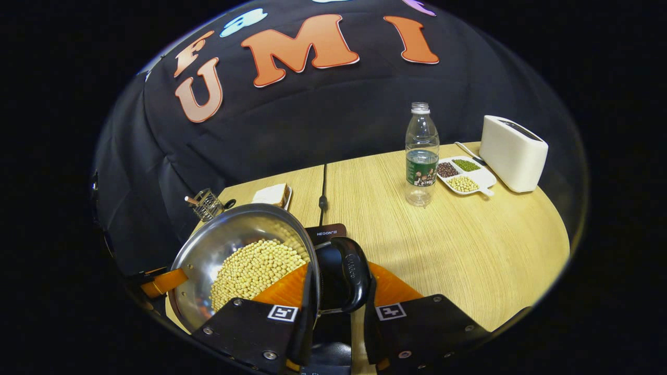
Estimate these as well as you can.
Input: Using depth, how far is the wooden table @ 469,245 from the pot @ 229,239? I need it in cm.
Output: 42.2
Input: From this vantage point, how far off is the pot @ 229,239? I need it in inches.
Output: 9.4
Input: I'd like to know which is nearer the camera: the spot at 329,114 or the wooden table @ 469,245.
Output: wooden table @ 469,245
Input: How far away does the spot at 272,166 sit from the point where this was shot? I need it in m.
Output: 0.619
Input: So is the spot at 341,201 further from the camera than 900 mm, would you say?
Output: no
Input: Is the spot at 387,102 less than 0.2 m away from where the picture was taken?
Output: no
